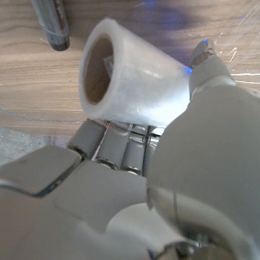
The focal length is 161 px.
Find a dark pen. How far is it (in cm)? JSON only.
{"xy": [51, 20], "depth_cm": 12.1}
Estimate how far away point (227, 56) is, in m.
0.17
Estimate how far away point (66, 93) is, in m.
0.28
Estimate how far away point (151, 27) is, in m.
0.14
